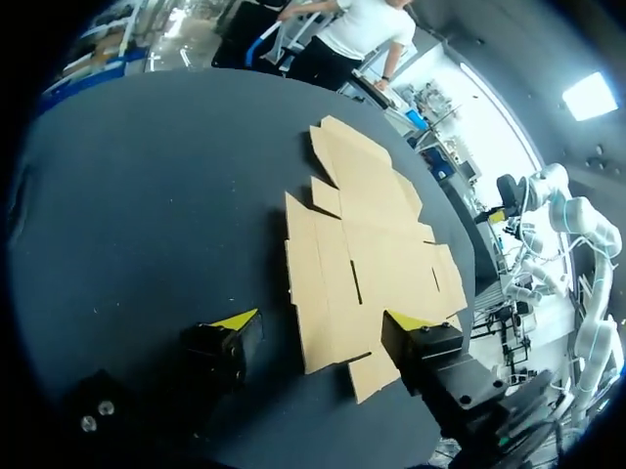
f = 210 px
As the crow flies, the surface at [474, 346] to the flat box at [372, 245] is 3114 mm.
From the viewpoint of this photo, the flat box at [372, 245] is 234 mm away.
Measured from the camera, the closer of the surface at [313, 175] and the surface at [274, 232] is the surface at [274, 232].
